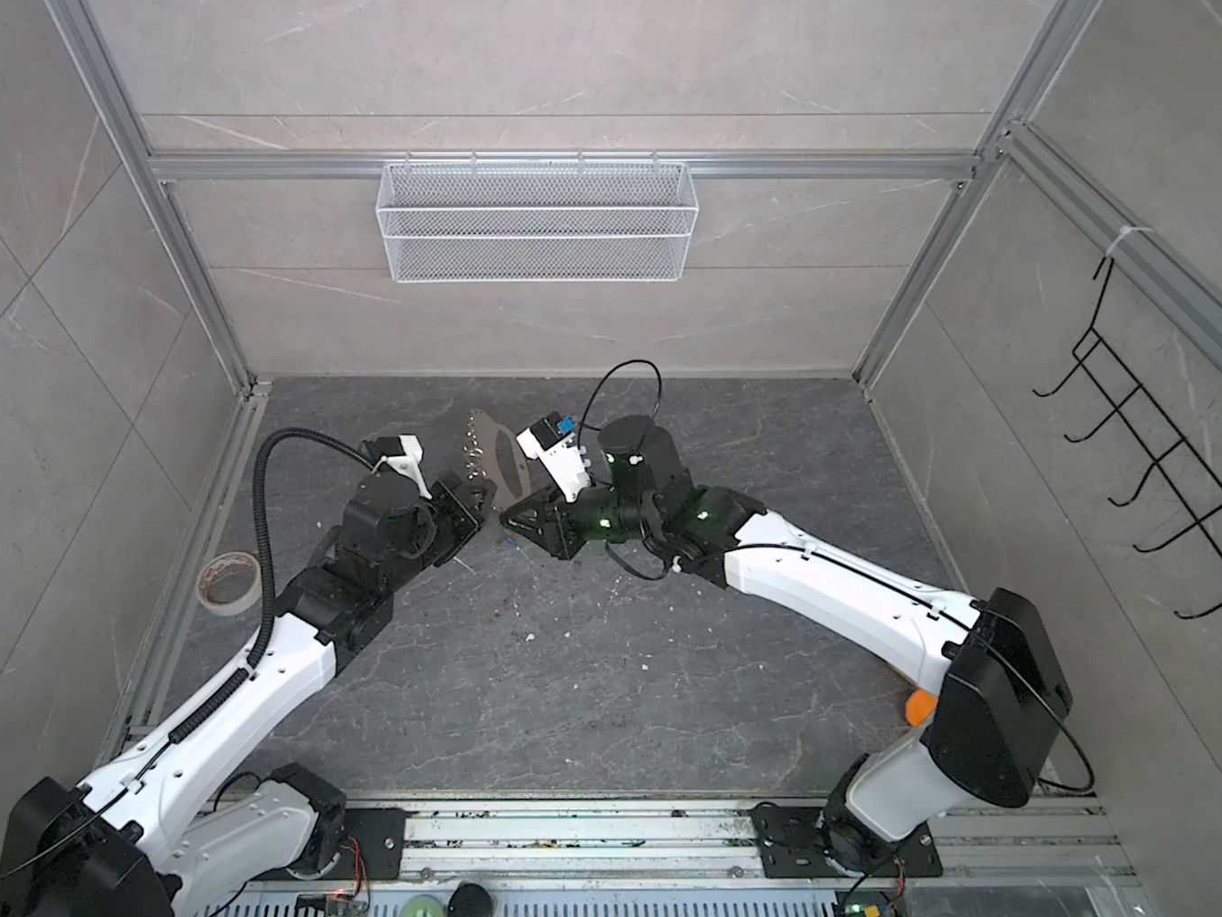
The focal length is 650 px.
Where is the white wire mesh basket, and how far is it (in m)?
(603, 229), 0.897 m
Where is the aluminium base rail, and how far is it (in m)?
(394, 869), 0.735 m
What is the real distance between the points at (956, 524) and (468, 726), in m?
0.824
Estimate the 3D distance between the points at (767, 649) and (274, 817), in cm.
64.2
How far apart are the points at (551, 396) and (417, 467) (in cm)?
52.5
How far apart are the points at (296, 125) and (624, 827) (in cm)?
99.8
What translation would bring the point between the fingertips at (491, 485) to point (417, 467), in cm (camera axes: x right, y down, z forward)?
-7.8, -2.4, -6.2
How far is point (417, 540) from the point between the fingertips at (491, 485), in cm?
17.7
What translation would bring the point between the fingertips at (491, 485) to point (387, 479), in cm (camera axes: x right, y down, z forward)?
-8.6, -2.0, -17.6
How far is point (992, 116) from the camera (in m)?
0.895
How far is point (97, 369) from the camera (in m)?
0.849
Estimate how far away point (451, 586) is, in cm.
96.1
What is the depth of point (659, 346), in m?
1.211
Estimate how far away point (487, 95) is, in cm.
87.0
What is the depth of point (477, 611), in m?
0.936
